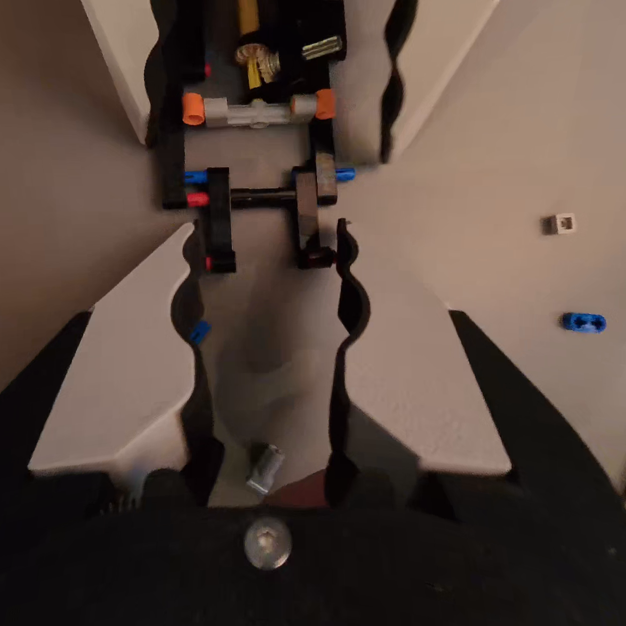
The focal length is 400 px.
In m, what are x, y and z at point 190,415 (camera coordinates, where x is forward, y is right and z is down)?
(0.072, -0.022, 0.017)

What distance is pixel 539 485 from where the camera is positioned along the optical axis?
0.067m

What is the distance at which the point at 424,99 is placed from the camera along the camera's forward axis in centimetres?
11.7

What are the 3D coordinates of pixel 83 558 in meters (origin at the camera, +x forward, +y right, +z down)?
(0.049, -0.028, 0.028)

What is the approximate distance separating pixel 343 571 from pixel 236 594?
0.041 ft

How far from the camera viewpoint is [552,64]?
0.169m

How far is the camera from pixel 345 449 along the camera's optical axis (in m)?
0.084

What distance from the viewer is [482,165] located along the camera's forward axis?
0.548 ft

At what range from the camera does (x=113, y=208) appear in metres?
0.141

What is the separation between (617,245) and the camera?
0.593 feet

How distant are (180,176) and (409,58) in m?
0.085

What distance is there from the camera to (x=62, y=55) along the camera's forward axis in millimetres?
131

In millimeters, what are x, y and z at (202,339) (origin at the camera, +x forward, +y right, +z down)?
(152, -43, 9)

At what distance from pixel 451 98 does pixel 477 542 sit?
161 mm

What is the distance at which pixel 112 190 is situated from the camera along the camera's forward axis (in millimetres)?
140
